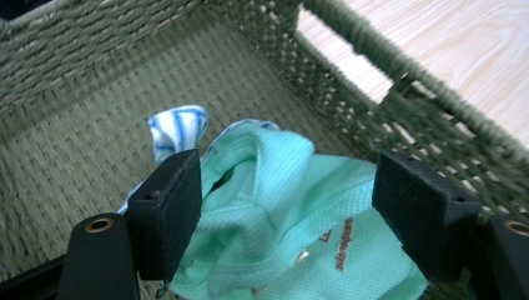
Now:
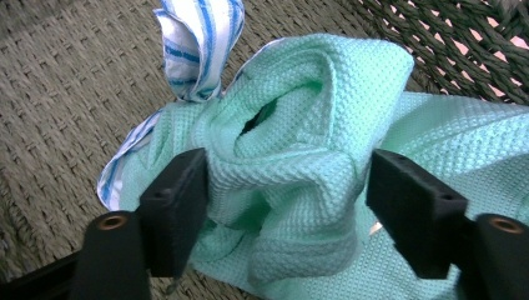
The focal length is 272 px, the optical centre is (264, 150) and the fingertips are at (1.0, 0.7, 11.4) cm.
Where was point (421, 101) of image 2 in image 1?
[339, 163]
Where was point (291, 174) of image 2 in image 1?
[225, 221]
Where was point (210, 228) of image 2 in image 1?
[189, 262]
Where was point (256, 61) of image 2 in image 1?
[220, 140]
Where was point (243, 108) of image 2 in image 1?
[212, 172]
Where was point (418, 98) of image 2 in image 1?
[338, 160]
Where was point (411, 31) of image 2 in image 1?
[332, 112]
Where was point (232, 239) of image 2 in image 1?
[205, 270]
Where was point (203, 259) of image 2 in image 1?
[183, 286]
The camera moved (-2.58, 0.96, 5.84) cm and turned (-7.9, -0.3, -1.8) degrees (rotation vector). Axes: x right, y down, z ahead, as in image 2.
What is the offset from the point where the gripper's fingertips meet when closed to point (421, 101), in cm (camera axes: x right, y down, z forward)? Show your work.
Match in image 1: (339, 163)
Lens distortion: small
Corrected for the turn = (339, 163) rotated by (7.9, 0.3, 1.8) degrees = (341, 128)
Disparity in x = 341 - 421 = -80 px
Pixels from centre = 341 - 264 = 77 px
Depth = (focal length * move right - pixels from centre * move ahead) / disparity = (272 * (-2.58) - 77 * 5.84) / (-80) = (-701.76 - 449.68) / (-80) = -1151.44 / (-80) = 14.4 cm
Right of the camera = (x - centre x) * depth / focal length = (421 - 264) * 14.4 / 272 = 8.3 cm
Down from the camera = (y - centre y) * depth / focal length = (101 - 150) * 14.4 / 272 = -2.6 cm
From the fingertips = (right, down, depth) - fingertips = (8.3, -2.6, 14.4) - (1.0, 0.7, 11.4) = (7.3, -3.3, 3.0) cm
Between the fingers? no
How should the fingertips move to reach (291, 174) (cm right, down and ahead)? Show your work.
Match in image 1: (225, 221)
Lens distortion: small
Corrected for the turn = (225, 221) rotated by (7.9, 0.3, 1.8) degrees = (226, 181)
Disparity in x = 226 - 291 = -65 px
Pixels from centre = 226 - 264 = -38 px
Depth = (focal length * move right - pixels from centre * move ahead) / disparity = (272 * (-2.58) - (-38) * 5.84) / (-65) = (-701.76 - (-221.92)) / (-65) = -479.84 / (-65) = 7.4 cm
Right of the camera = (x - centre x) * depth / focal length = (291 - 264) * 7.4 / 272 = 0.7 cm
Down from the camera = (y - centre y) * depth / focal length = (174 - 150) * 7.4 / 272 = 0.7 cm
From the fingertips = (right, down, depth) - fingertips = (0.7, 0.7, 7.4) - (1.0, 0.7, 11.4) = (-0.3, 0.0, -4.0) cm
Between the fingers? maybe
